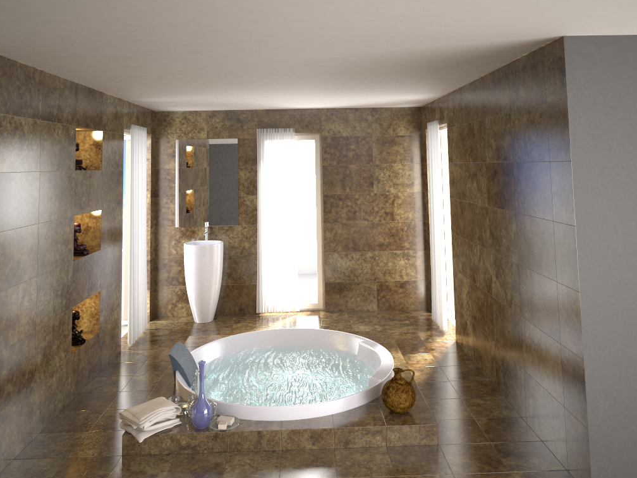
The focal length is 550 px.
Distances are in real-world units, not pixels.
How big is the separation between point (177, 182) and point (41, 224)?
2.93 meters

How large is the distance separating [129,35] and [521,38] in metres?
2.19

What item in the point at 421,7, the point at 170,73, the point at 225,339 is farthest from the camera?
the point at 225,339

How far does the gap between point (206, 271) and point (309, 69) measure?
3.30m

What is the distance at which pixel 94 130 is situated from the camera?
4839mm

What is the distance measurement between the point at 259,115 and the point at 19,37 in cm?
407

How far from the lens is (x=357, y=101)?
6.01 m

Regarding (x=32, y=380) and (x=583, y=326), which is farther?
(x=32, y=380)

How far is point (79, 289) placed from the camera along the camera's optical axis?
4.65m

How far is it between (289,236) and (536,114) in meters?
3.94

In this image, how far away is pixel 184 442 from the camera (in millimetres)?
3823

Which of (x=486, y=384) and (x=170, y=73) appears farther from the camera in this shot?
(x=486, y=384)

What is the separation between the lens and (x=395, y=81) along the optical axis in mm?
4538

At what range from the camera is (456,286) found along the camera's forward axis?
18.6ft

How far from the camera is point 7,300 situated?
355 cm

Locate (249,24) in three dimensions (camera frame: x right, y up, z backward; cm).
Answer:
(-34, 105, -257)

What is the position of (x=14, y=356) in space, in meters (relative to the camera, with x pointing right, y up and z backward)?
(-1.91, -0.72, -3.70)

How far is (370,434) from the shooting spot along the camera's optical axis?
3.85m

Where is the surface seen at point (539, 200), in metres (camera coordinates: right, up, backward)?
(1.41, 0.24, -3.51)

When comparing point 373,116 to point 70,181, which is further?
point 373,116

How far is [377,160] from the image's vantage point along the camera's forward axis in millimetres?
6802

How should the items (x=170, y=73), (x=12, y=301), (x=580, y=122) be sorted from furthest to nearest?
1. (x=170, y=73)
2. (x=12, y=301)
3. (x=580, y=122)

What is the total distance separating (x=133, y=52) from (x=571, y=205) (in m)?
2.71
